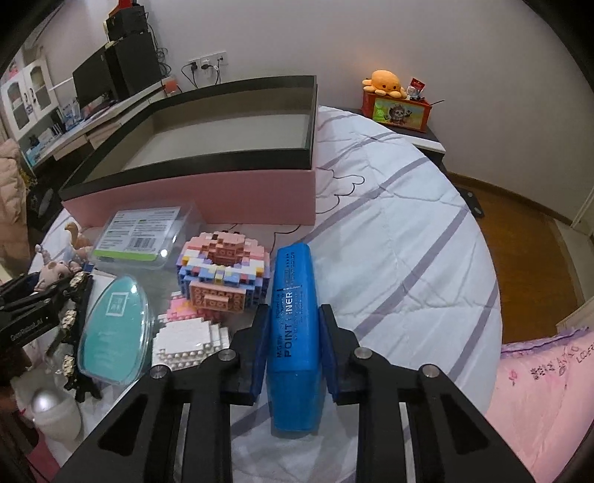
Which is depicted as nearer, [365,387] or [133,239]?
[365,387]

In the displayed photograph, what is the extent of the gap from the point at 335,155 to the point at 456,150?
1.45 metres

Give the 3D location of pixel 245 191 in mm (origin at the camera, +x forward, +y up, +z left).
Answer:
(138, 40, 29)

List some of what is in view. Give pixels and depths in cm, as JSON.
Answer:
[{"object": "orange plush octopus", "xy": [382, 81], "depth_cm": 74.4}, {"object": "pastel brick-built donut", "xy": [222, 268], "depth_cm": 10.9}, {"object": "blue highlighter", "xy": [293, 327], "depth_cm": 10.1}, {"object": "teal oval case", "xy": [111, 330], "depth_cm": 9.2}, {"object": "white brick model", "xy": [185, 345], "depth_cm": 9.2}]

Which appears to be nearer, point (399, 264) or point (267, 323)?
point (267, 323)

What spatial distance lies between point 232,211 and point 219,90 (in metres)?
0.25

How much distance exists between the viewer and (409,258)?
0.14 meters

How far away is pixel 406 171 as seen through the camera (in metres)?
0.19

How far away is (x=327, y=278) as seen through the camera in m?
0.13

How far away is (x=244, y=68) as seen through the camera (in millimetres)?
918

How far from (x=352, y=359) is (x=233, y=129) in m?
0.29

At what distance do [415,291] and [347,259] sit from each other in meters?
0.05

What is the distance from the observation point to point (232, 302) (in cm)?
10.7

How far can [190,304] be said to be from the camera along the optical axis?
4.38 inches

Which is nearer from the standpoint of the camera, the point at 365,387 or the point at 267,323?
the point at 365,387

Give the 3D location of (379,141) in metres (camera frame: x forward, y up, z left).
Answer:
(0.223, 0.128, -0.098)

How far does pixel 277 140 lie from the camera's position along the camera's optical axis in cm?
22.9

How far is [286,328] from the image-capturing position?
0.331 ft
